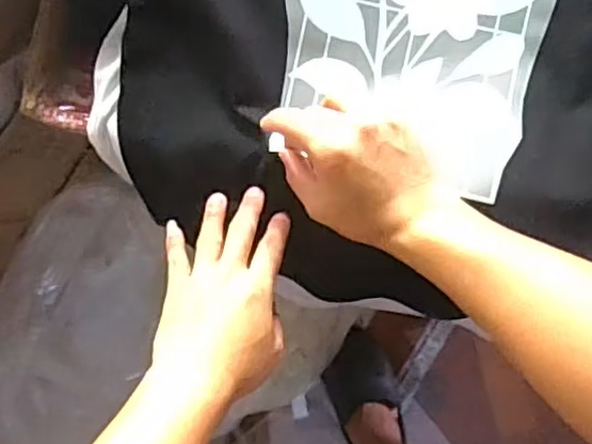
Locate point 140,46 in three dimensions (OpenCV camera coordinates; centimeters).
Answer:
(-12.2, -13.9, 54.4)

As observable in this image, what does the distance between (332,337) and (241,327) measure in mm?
639

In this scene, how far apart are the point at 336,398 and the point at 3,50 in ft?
2.64

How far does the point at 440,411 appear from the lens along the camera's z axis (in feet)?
3.92

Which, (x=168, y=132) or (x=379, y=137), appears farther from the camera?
(x=168, y=132)

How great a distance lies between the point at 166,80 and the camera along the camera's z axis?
55.1 centimetres

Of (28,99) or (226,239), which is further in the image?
(28,99)

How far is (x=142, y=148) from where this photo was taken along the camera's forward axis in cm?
56.6

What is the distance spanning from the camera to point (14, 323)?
88.1 cm

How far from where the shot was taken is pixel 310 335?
3.618 feet

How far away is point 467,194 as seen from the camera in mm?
514

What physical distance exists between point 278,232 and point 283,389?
2.003ft

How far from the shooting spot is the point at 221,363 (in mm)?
462

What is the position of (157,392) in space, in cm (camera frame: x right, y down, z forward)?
(-8.7, 10.7, 44.3)

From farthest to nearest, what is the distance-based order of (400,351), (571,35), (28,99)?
(400,351) > (28,99) > (571,35)

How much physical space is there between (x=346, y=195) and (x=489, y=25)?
201 millimetres

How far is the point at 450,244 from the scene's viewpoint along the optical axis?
41.3 centimetres

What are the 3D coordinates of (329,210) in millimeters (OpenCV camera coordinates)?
(23, -8, 475)

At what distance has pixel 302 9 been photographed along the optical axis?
0.54 meters

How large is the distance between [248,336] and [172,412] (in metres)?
0.08

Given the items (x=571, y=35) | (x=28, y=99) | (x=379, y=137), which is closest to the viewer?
(x=379, y=137)

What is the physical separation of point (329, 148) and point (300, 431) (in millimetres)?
903

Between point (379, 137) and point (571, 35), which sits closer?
point (379, 137)
